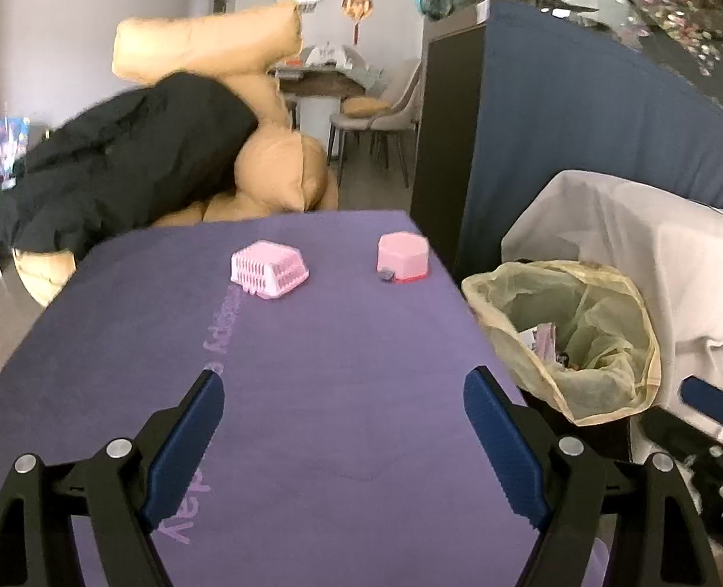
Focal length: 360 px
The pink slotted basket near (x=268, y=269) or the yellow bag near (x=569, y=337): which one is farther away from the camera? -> The yellow bag is more distant.
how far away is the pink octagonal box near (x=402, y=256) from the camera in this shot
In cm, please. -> Close to 40.1 centimeters.
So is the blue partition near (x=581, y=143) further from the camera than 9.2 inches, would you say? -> yes
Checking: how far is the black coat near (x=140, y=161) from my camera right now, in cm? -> Maybe 58.1 centimeters.
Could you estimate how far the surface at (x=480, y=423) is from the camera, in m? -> Looks like 0.100 meters.
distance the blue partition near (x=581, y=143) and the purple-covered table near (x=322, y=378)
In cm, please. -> That's roughly 57.9 centimeters.
